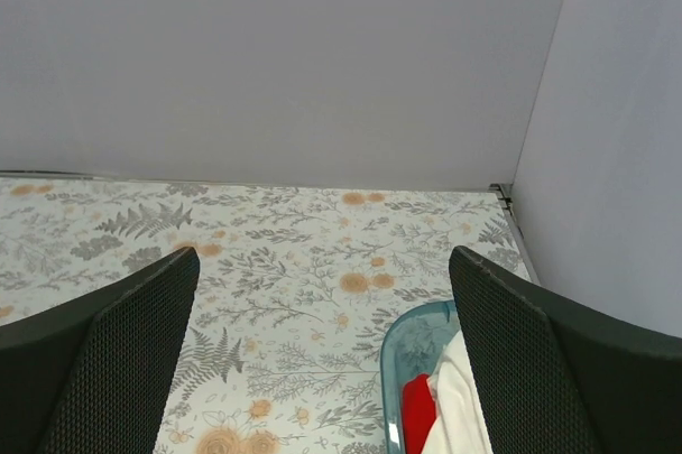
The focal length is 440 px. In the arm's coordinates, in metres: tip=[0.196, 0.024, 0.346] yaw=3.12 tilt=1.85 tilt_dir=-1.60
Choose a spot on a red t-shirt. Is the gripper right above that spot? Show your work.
Red t-shirt: pixel (416, 417)
Spot straight below the gripper: below the picture
Gap right in the picture ≈ 0.075 m
Gap up in the picture ≈ 0.104 m
Picture right, in the arm's axes = (cos(yaw), sin(yaw)) = (cos(3.12), sin(3.12)) = (-1.000, 0.022)
Picture up, in the arm's axes = (-sin(yaw), cos(yaw)) = (-0.022, -1.000)
Move = gap right · picture right + gap up · picture up = 0.075 · (-1.000, 0.022) + 0.104 · (-0.022, -1.000) = (-0.077, -0.102) m
New position = tip + move = (0.196, 0.024) + (-0.077, -0.102) = (0.119, -0.078) m
Length of the move = √((-0.077)² + (-0.102)²) = 0.128 m
Lined up (within 0.02 m)? 0.128 ≥ 0.02, so no
